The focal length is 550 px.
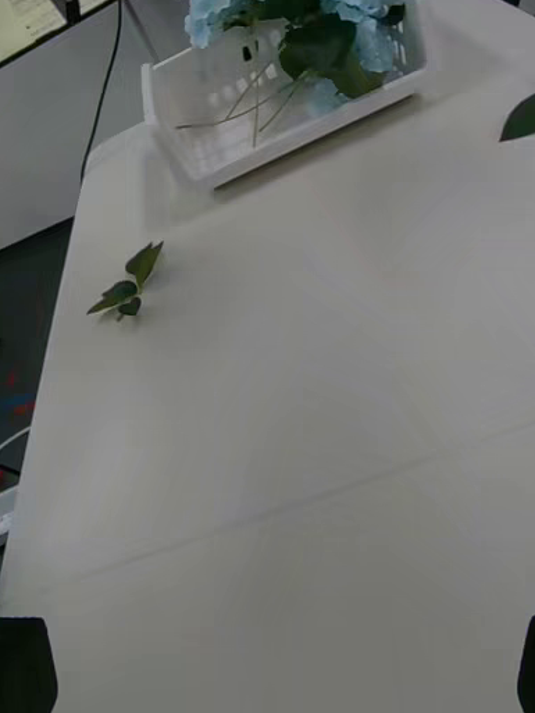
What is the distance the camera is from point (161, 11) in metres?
1.953

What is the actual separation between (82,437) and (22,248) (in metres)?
2.571

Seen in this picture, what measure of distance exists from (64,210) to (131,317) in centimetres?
232.0

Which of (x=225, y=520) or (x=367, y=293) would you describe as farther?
(x=367, y=293)

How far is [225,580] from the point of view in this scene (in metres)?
0.375

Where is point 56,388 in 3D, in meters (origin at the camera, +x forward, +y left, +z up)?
(0.594, 0.229, -0.035)

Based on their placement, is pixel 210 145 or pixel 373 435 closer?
pixel 373 435

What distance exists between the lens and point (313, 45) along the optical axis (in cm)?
66.2

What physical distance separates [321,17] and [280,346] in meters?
0.453

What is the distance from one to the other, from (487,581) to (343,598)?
0.086 m

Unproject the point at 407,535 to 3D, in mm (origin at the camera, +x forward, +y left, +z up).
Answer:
(347, -90, -115)

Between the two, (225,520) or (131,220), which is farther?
(131,220)

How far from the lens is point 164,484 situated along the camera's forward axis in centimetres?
45.0

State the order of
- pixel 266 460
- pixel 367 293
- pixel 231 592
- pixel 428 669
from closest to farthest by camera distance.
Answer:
pixel 428 669
pixel 231 592
pixel 266 460
pixel 367 293

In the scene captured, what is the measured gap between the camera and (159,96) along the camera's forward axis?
785 millimetres

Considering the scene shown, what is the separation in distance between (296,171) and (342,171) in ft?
0.223

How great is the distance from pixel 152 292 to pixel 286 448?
0.301 metres

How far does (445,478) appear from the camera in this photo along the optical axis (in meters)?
0.362

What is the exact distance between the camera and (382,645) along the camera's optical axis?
1.022 feet

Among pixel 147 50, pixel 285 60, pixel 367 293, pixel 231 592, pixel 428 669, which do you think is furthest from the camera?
pixel 147 50

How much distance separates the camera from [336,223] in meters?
0.594

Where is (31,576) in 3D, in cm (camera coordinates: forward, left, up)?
(44.2, 19.3, -17.9)

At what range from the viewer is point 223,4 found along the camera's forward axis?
69.6 cm
